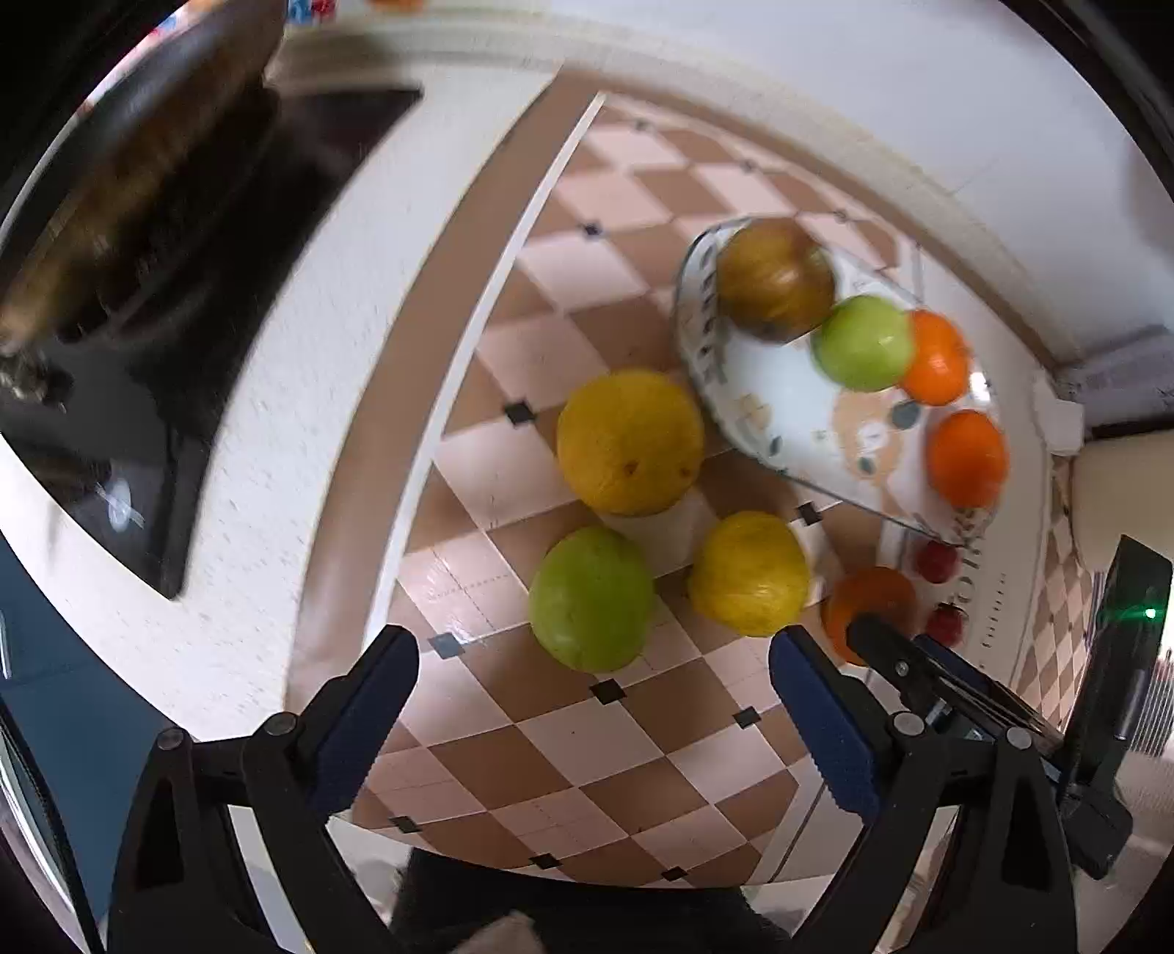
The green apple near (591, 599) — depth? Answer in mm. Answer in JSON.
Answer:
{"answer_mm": 170}
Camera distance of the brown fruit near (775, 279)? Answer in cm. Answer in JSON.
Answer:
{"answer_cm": 17.7}
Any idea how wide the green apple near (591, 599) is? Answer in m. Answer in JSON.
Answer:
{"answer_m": 0.052}
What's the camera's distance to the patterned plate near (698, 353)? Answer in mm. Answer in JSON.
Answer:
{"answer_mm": 212}
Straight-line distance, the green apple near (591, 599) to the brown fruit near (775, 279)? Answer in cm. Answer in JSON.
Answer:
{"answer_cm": 16.3}
